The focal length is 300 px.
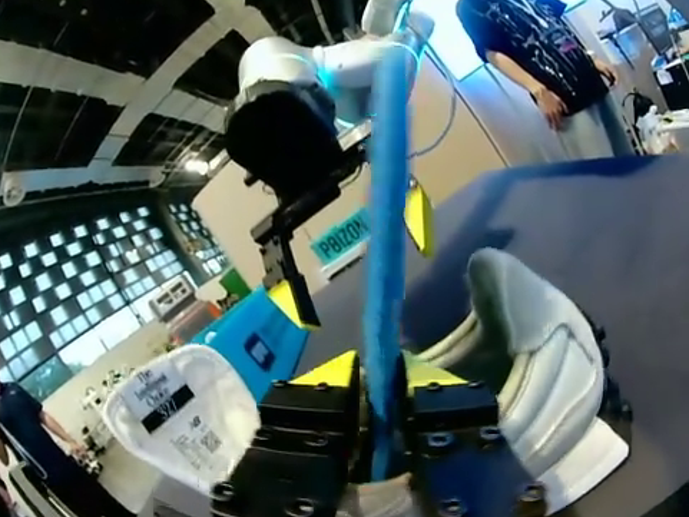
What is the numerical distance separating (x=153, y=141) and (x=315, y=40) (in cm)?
444.7

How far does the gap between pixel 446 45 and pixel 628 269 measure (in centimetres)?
197.3

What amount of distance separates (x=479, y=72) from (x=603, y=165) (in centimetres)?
178.3

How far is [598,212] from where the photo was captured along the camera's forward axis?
25.7cm

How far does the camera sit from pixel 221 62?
5.081 metres

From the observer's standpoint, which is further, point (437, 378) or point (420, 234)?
point (420, 234)

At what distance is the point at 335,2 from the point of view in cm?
446.8

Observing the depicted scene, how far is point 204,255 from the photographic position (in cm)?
686.9

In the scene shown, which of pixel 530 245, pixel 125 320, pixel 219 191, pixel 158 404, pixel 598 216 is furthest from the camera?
pixel 125 320

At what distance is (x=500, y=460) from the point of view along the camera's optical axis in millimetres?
54

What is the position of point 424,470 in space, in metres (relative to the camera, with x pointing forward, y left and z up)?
(0.056, -0.017, -0.050)

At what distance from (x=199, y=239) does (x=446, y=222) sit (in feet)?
24.144

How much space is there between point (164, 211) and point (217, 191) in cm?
590.3

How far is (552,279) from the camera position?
24.3cm

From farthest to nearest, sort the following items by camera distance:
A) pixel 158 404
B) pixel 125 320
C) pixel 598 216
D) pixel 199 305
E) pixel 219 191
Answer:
1. pixel 125 320
2. pixel 199 305
3. pixel 219 191
4. pixel 598 216
5. pixel 158 404

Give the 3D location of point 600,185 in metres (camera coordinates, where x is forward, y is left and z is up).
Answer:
(0.291, -0.343, 0.094)

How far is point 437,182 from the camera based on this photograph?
201.2cm

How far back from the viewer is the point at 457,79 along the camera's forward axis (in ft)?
5.397

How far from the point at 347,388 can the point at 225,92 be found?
7.766m

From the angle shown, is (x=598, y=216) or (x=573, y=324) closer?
(x=573, y=324)

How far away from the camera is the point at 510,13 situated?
68.7cm

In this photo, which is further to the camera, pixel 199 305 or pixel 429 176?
pixel 199 305

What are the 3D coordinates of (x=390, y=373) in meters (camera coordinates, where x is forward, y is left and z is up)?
(0.100, -0.015, -0.040)
